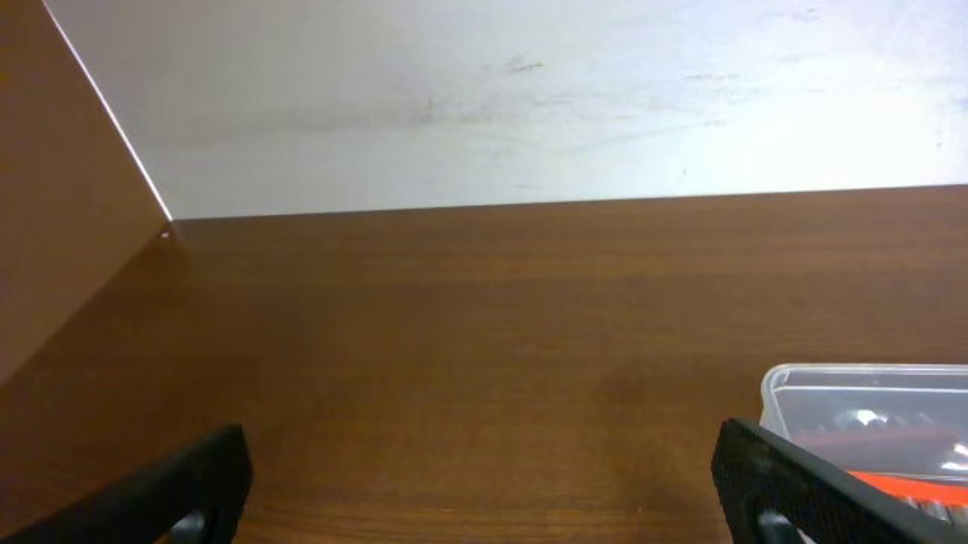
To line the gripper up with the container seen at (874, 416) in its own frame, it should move 23.5 centimetres to the right and 13.4 centimetres down.
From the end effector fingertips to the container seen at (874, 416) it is 31.1 centimetres.
